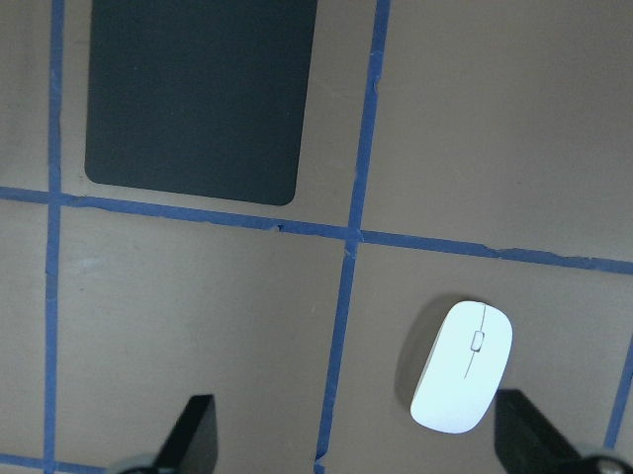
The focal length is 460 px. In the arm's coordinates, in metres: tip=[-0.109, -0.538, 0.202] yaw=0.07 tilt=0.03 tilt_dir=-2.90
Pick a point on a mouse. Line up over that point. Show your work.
Mouse: at (462, 372)
Spot straight below the gripper: (341, 278)
Gap right in the picture ≈ 0.091 m
Gap up in the picture ≈ -0.072 m
Picture right, in the arm's axes = (cos(yaw), sin(yaw)) = (cos(0.07), sin(0.07)) = (0.998, 0.070)
Picture up, in the arm's axes = (-sin(yaw), cos(yaw)) = (-0.070, 0.998)
Move = gap right * picture right + gap up * picture up = 0.091 * (0.998, 0.070) + (-0.072) * (-0.070, 0.998) = (0.096, -0.065) m
Target = tip + move = (-0.109, -0.538) + (0.096, -0.065) = (-0.013, -0.603) m
Distance to move = sqrt(0.096^2 + (-0.065)^2) = 0.116 m
Lined up to begin with (within 0.02 m)? 0.116 >= 0.02, so no
